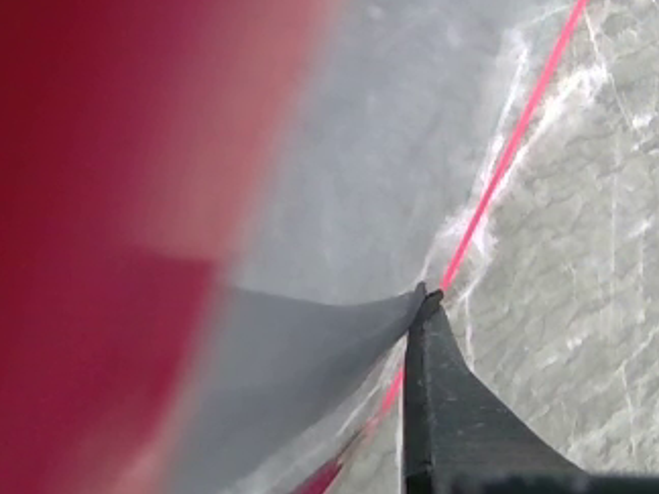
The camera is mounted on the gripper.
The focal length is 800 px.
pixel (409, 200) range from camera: 27.6 cm
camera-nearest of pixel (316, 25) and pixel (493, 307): Pixel (316, 25)
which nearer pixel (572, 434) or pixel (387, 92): Pixel (387, 92)
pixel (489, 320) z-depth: 30.9 cm
